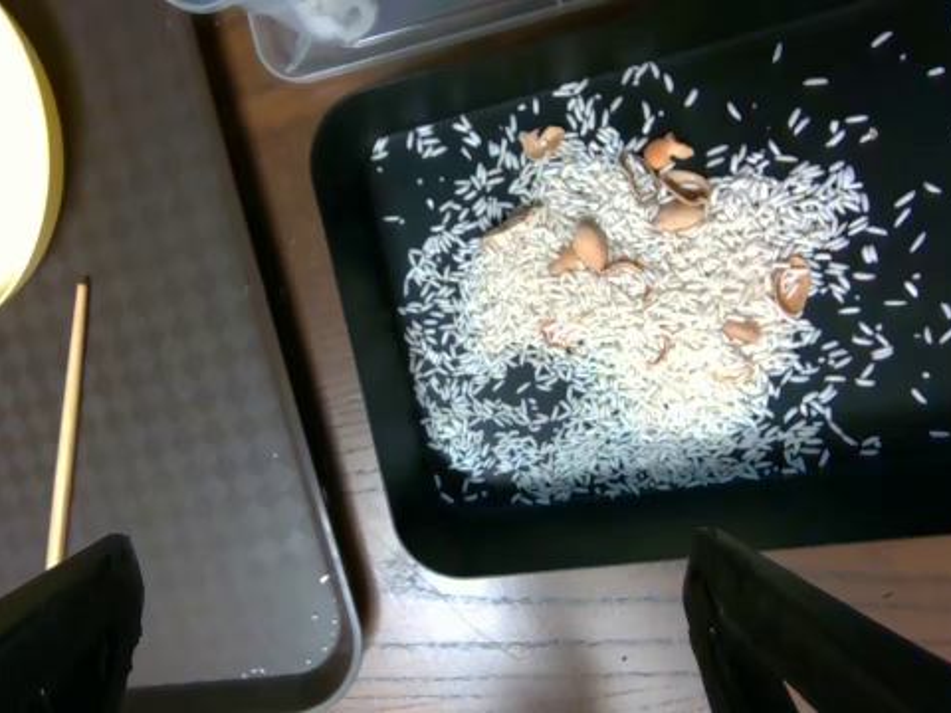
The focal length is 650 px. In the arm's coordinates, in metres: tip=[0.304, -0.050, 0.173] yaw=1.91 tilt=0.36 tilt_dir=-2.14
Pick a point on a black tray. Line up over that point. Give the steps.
Black tray: at (942, 486)
Spot straight below the gripper: (499, 374)
Gap right in the image ≈ 0.160 m
Gap up in the image ≈ -0.032 m
Image right, in the arm's axes = (cos(yaw), sin(yaw)) = (cos(1.91), sin(1.91)) = (-0.333, 0.943)
Image up, in the arm's axes = (-sin(yaw), cos(yaw)) = (-0.943, -0.333)
Move = gap right * image right + gap up * image up = 0.160 * (-0.333, 0.943) + (-0.032) * (-0.943, -0.333) = (-0.023, 0.162) m
New position = tip + move = (0.304, -0.050) + (-0.023, 0.162) = (0.281, 0.112) m
Distance to move = sqrt((-0.023)^2 + 0.162^2) = 0.164 m
Lined up before the move (within 0.02 m)? 0.164 >= 0.02, so no
